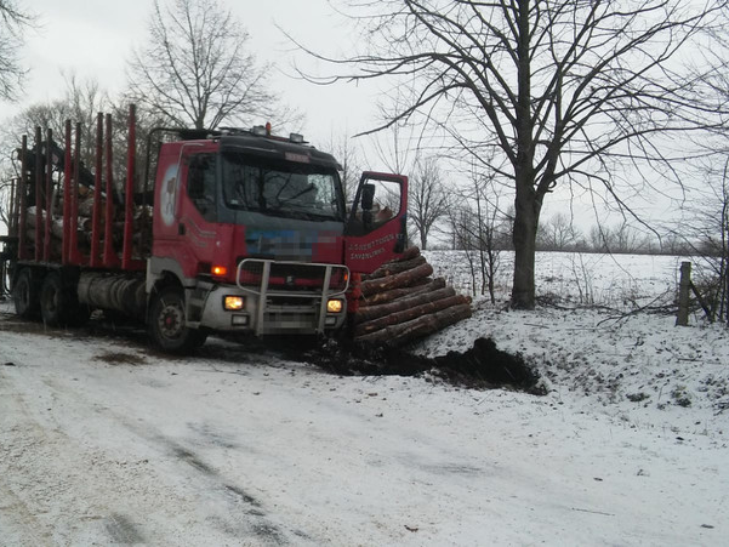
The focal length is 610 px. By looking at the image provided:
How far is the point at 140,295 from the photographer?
9849mm

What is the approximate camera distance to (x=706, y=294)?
956 centimetres

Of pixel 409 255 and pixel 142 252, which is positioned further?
pixel 409 255

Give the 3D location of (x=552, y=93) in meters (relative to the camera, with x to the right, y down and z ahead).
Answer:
(3.17, -3.03, 10.29)

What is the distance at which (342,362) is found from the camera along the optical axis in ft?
30.4

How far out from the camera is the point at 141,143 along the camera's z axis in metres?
28.5

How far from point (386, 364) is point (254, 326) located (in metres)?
2.21

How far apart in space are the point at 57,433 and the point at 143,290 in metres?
5.11

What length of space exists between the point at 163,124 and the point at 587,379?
24.3 meters

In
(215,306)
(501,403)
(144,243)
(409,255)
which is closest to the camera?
(501,403)

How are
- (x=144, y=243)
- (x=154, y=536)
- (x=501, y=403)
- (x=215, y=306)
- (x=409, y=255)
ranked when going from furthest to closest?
(x=409, y=255), (x=144, y=243), (x=215, y=306), (x=501, y=403), (x=154, y=536)

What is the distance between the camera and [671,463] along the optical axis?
4.96 m

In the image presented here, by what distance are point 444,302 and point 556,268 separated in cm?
1350

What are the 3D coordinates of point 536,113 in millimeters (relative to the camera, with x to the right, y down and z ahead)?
(2927, -2723, 10372)

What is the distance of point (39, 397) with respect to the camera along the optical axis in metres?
6.07

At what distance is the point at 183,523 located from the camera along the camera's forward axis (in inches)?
134

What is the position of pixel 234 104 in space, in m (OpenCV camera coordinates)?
(-5.48, -7.12, 25.66)

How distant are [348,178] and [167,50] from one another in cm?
997

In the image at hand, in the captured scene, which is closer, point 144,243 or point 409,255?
point 144,243

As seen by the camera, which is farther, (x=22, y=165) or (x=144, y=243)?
(x=22, y=165)

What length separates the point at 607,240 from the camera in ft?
36.5

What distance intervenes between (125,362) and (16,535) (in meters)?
5.48

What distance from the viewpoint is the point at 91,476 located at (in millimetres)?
4038
